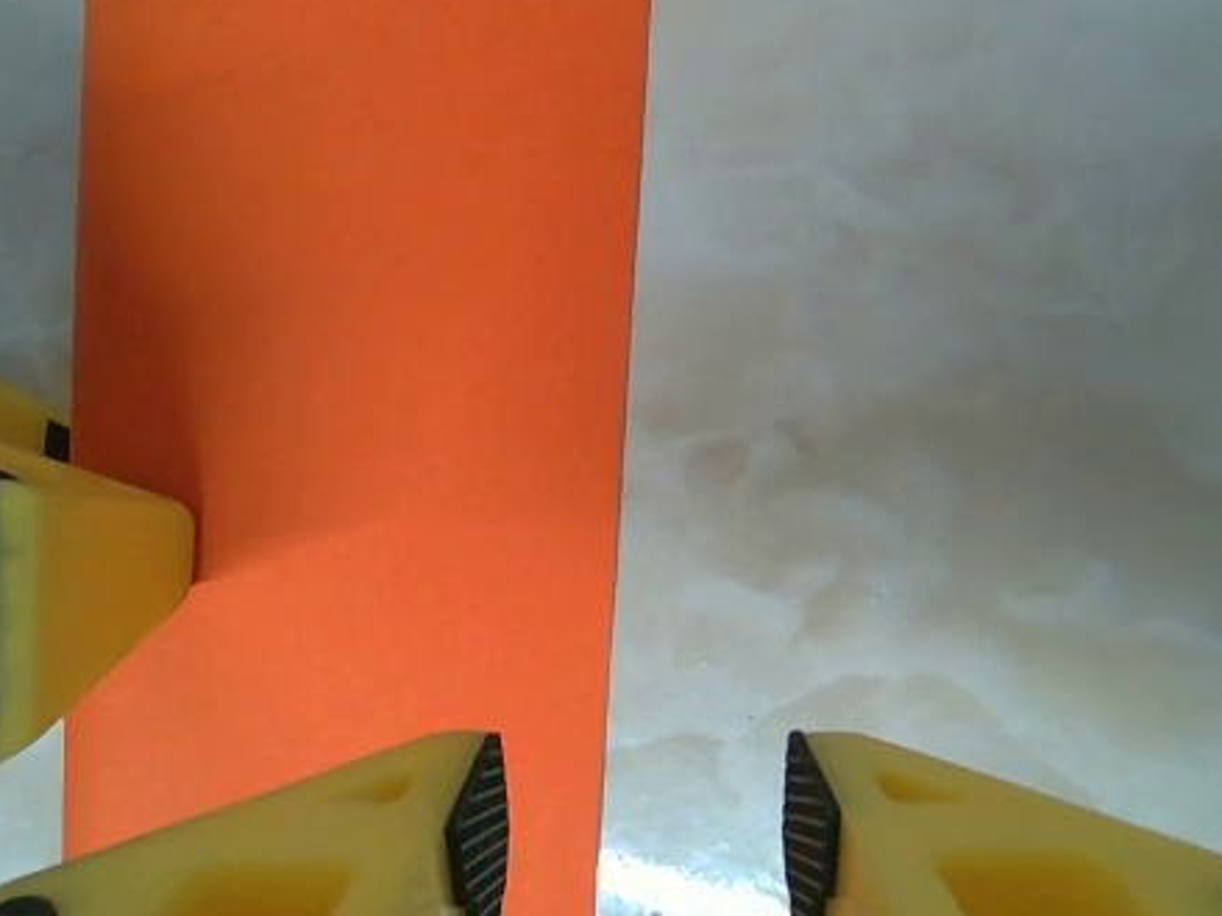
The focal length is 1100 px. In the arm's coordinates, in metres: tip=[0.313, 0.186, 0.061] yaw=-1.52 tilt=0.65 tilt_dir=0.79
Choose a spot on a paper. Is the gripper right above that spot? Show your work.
Paper: pixel (366, 249)
Going straight down, the gripper lands at: (830, 652)
Offset right in the image ≈ -0.066 m
Offset up in the image ≈ 0.054 m
Image right, in the arm's axes = (cos(yaw), sin(yaw)) = (cos(-1.52), sin(-1.52)) = (0.051, -0.999)
Image up, in the arm's axes = (-sin(yaw), cos(yaw)) = (0.999, 0.051)
Move = offset right * image right + offset up * image up = -0.066 * (0.051, -0.999) + 0.054 * (0.999, 0.051) = (0.051, 0.069) m
New position = tip + move = (0.313, 0.186) + (0.051, 0.069) = (0.364, 0.255) m
Length of the move = sqrt(0.051^2 + 0.069^2) = 0.086 m
Lined up (within 0.02 m)? 0.086 >= 0.02, so no
